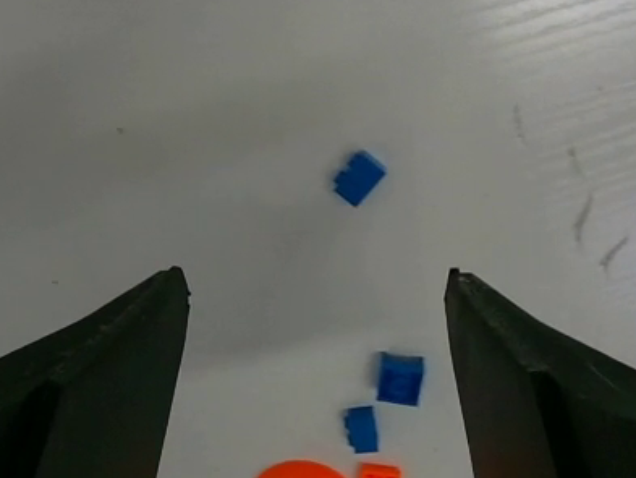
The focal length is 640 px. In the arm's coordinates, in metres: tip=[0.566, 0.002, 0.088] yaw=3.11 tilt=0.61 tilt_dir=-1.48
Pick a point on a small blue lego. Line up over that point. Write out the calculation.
Small blue lego: pixel (360, 420)
Where the gripper would land: (339, 207)
Offset right in the image ≈ 0.008 m
Offset up in the image ≈ -0.084 m
Image right, in the arm's axes = (cos(yaw), sin(yaw)) = (cos(3.11), sin(3.11)) = (-1.000, 0.032)
Image up, in the arm's axes = (-sin(yaw), cos(yaw)) = (-0.032, -1.000)
Move = offset right × image right + offset up × image up = 0.008 × (-1.000, 0.032) + (-0.084) × (-0.032, -1.000) = (-0.005, 0.084) m
Target = tip + move = (0.566, 0.002) + (-0.005, 0.084) = (0.561, 0.086) m
Length of the move = √((-0.005)² + 0.084²) = 0.084 m
Lined up before moving (within 0.02 m)? 0.084 ≥ 0.02, so no
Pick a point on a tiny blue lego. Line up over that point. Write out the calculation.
Tiny blue lego: pixel (363, 172)
Where the gripper would land: (339, 207)
Offset right in the image ≈ 0.009 m
Offset up in the image ≈ 0.013 m
Image right, in the arm's axes = (cos(yaw), sin(yaw)) = (cos(3.11), sin(3.11)) = (-1.000, 0.032)
Image up, in the arm's axes = (-sin(yaw), cos(yaw)) = (-0.032, -1.000)
Move = offset right × image right + offset up × image up = 0.009 × (-1.000, 0.032) + 0.013 × (-0.032, -1.000) = (-0.009, -0.013) m
Target = tip + move = (0.566, 0.002) + (-0.009, -0.013) = (0.557, -0.011) m
Length of the move = √((-0.009)² + (-0.013)²) = 0.016 m
Lined up before moving (within 0.02 m)? 0.016 < 0.02, so yes
